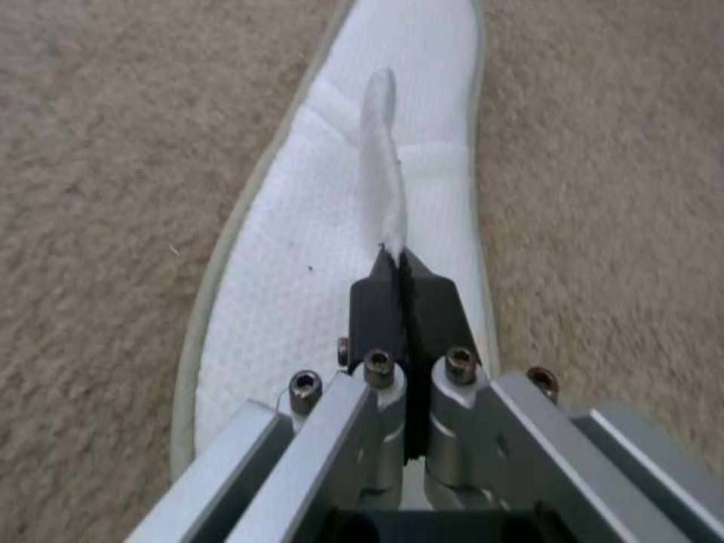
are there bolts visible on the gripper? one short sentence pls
Yes, several bolts are visible on the gripper.
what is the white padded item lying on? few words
on a brownish carpet
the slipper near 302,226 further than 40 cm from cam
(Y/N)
N
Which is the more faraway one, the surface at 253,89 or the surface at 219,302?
That would be the surface at 253,89.
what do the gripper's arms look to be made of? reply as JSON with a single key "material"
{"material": "metal"}
